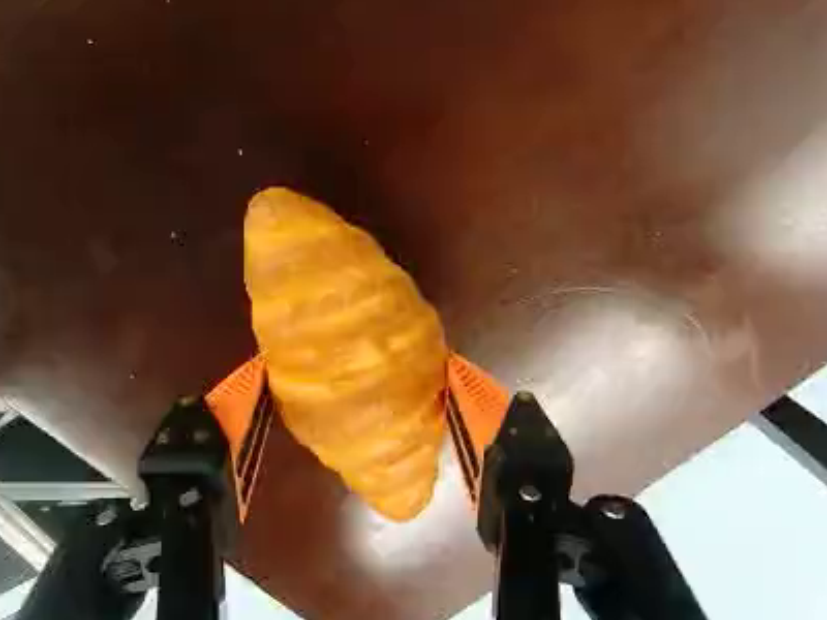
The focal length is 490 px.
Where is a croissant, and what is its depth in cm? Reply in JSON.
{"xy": [350, 339], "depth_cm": 16.1}
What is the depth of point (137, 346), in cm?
20.6
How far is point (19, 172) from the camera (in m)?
0.18
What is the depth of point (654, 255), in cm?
19.6
